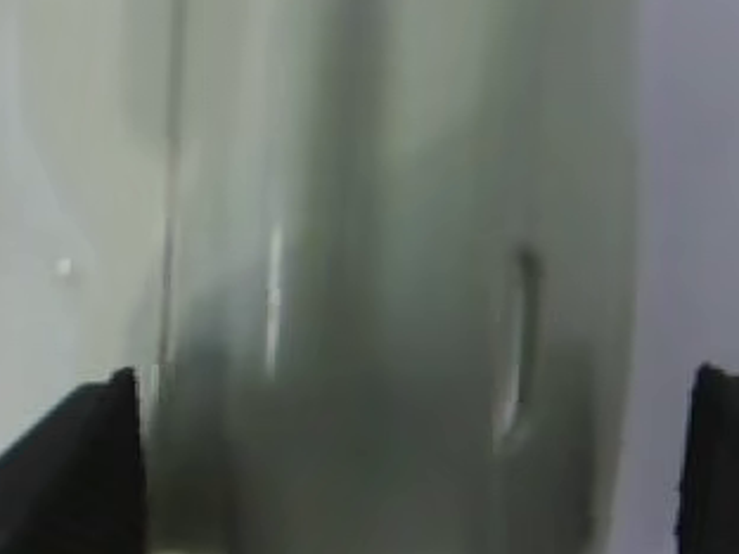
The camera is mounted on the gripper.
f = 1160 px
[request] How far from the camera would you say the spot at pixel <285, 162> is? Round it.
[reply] 12 centimeters.
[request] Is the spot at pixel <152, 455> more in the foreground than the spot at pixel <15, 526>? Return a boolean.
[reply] False
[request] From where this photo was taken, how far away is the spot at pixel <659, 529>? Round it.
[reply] 16 centimeters.
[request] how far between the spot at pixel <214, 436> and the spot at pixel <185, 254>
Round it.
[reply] 2 centimeters.
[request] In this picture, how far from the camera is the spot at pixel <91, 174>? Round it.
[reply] 14 centimeters.
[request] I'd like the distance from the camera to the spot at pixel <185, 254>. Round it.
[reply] 13 centimeters.
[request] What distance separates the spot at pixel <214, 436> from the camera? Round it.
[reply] 12 centimeters.
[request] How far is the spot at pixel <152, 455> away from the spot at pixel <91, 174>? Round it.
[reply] 3 centimeters.
